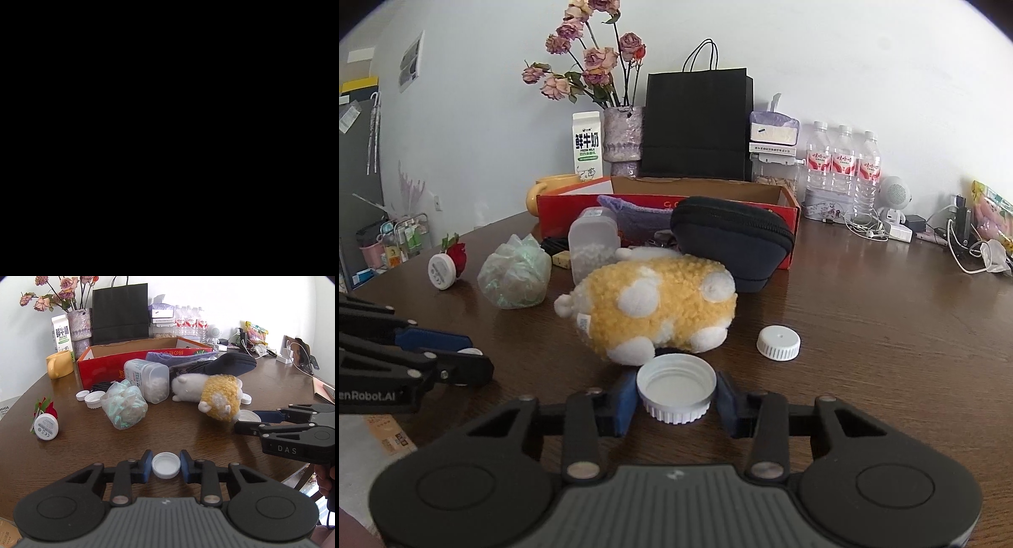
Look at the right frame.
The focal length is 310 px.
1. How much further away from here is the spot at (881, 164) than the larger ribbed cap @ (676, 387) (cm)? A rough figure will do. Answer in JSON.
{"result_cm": 44}
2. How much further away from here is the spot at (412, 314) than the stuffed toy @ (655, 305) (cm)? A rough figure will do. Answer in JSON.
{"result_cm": 8}
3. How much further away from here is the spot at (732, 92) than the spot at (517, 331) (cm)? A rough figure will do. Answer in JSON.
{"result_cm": 34}
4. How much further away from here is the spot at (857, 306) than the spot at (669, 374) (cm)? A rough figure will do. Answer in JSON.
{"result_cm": 11}
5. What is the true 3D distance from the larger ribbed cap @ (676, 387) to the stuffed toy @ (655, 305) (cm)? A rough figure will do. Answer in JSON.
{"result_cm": 4}
